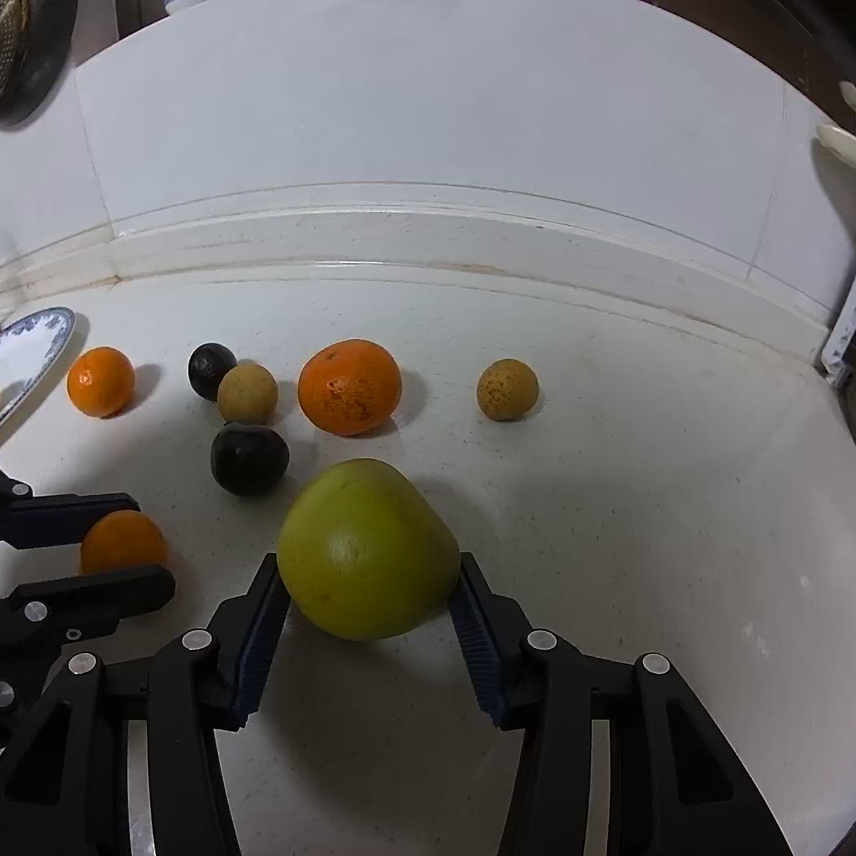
distance camera the big green pomelo
(in cm) Tell me briefly. Answer: That's 8.9 centimetres.
distance camera the speckled tan fruit at 508,389
(in cm) Tell me briefly. Answer: That's 15.8 centimetres.
distance camera the dark plum
(in cm) Tell me briefly. Answer: That's 14.0 centimetres.
distance camera the large orange
(in cm) Tell me briefly. Answer: That's 14.9 centimetres.
distance camera the tan round fruit at 247,394
(in cm) Tell me briefly. Answer: That's 16.5 centimetres.
6.6 centimetres wide hole, the large orange pass or not Answer: yep
What is the direct line distance between the tan round fruit at 247,394 and the big green pomelo at 367,548, in cm? Tell me briefly. Answer: Somewhere around 10.2 centimetres.
